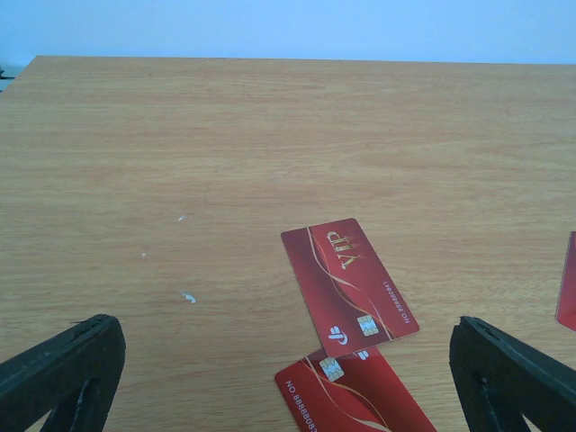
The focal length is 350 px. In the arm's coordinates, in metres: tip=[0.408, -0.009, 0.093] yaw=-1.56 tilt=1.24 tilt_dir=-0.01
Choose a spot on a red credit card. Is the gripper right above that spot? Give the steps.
Red credit card: pixel (358, 310)
Spot straight below the gripper: (276, 424)
Gap right in the image ~ 0.044 m
Gap up in the image ~ 0.057 m
Image right, in the arm's axes = (cos(yaw), sin(yaw)) = (cos(-1.56), sin(-1.56)) = (0.011, -1.000)
Image up, in the arm's axes = (-sin(yaw), cos(yaw)) = (1.000, 0.011)
Move = gap right * image right + gap up * image up = 0.044 * (0.011, -1.000) + 0.057 * (1.000, 0.011) = (0.057, -0.043) m
Goal = tip + move = (0.408, -0.009) + (0.057, -0.043) = (0.465, -0.052) m
Length of the move = sqrt(0.057**2 + (-0.043)**2) = 0.071 m
Lined up (within 0.02 m)? 0.071 >= 0.02, so no
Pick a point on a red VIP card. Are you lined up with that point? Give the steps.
Red VIP card: pixel (567, 301)
Spot straight below the gripper: (276, 424)
Gap right in the image ~ 0.169 m
Gap up in the image ~ 0.067 m
Image right, in the arm's axes = (cos(yaw), sin(yaw)) = (cos(-1.56), sin(-1.56)) = (0.011, -1.000)
Image up, in the arm's axes = (-sin(yaw), cos(yaw)) = (1.000, 0.011)
Move = gap right * image right + gap up * image up = 0.169 * (0.011, -1.000) + 0.067 * (1.000, 0.011) = (0.069, -0.168) m
Goal = tip + move = (0.408, -0.009) + (0.069, -0.168) = (0.477, -0.177) m
Length of the move = sqrt(0.069**2 + (-0.168)**2) = 0.182 m
Lined up (within 0.02 m)? 0.182 >= 0.02, so no
